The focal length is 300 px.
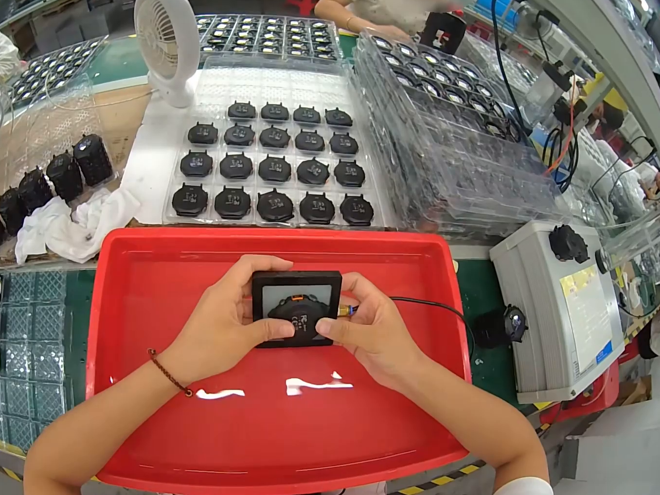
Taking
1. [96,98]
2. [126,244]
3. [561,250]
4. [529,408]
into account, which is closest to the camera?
[126,244]

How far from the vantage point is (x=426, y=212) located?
368 millimetres

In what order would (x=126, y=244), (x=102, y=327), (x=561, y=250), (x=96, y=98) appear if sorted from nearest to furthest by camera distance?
(x=102, y=327) < (x=126, y=244) < (x=561, y=250) < (x=96, y=98)

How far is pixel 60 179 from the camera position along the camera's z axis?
0.293m

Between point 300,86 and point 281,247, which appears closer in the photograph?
point 281,247

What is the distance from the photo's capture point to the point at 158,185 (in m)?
0.376

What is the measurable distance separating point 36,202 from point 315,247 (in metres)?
0.415

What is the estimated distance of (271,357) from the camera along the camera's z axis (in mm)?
325

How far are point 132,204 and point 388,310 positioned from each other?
352 millimetres

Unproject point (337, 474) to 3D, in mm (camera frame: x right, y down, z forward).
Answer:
(19, 253, 266)

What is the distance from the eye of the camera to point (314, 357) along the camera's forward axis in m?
0.331

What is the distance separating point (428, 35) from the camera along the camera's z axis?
650mm

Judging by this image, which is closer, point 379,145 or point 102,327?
point 102,327

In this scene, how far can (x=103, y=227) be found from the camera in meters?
0.315

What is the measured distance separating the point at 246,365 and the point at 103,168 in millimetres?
359

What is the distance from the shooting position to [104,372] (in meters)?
0.232

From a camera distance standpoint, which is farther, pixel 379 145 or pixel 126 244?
pixel 379 145

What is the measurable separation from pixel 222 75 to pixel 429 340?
23.66 inches

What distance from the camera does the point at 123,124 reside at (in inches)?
17.18

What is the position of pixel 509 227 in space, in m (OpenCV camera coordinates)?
(0.299, -0.038, 0.430)

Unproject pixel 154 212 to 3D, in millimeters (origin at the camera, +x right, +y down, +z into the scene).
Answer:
(-233, -52, 351)

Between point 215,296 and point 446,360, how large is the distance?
0.989ft

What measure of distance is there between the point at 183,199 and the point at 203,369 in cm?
24.3
